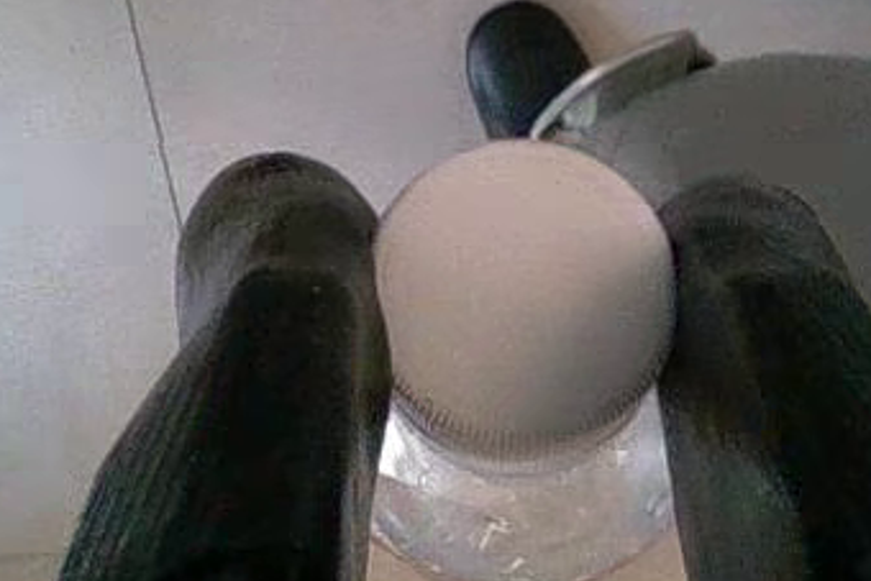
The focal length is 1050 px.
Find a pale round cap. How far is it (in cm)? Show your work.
Location: (521, 259)
Endpoints: (502, 140), (553, 448)
Span in pixels = sqrt((553 - 502)**2 + (448 - 140)**2) = 312 px
Real span ~ 2.7 cm
Depth = focal length * real span / span in pixels = 1050 * 2.7 / 312 = 9.1 cm
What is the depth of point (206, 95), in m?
0.66
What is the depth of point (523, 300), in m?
0.09
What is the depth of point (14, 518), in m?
0.73
